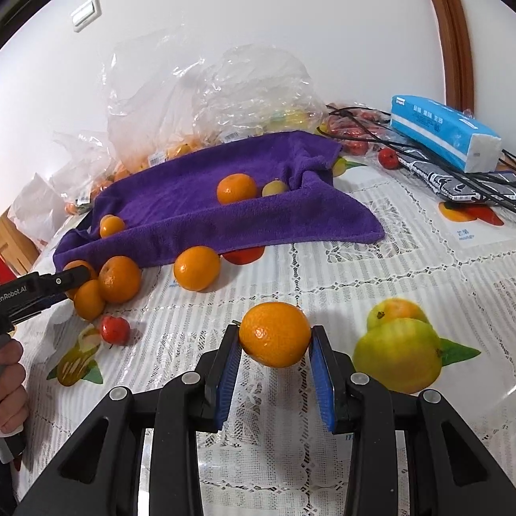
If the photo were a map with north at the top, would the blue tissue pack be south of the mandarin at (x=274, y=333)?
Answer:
no
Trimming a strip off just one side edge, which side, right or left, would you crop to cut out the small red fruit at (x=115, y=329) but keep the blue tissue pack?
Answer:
left
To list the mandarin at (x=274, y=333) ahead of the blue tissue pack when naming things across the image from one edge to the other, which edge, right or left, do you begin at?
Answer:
left
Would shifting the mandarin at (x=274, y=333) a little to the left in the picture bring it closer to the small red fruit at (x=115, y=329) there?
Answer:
yes
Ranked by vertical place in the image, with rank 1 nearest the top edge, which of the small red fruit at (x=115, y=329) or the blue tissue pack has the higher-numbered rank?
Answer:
the small red fruit
